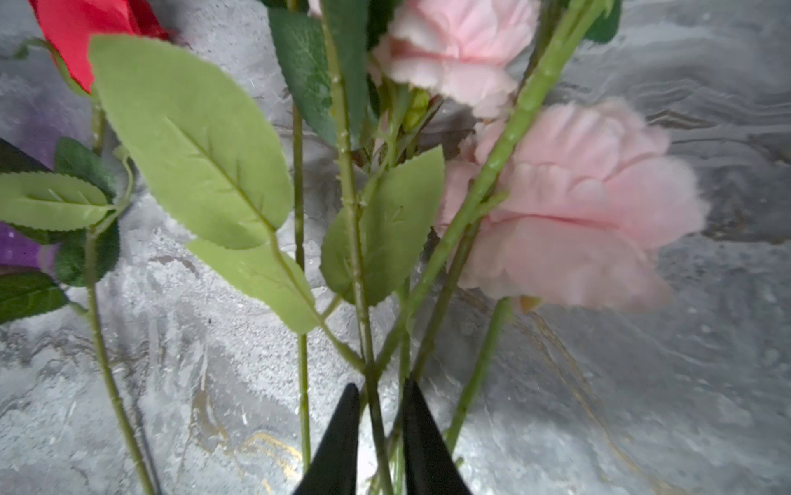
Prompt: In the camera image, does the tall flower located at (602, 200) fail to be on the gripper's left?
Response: yes

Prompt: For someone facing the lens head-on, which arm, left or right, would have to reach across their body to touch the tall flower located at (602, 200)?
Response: right

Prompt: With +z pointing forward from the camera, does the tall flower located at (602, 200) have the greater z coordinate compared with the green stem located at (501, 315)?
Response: no

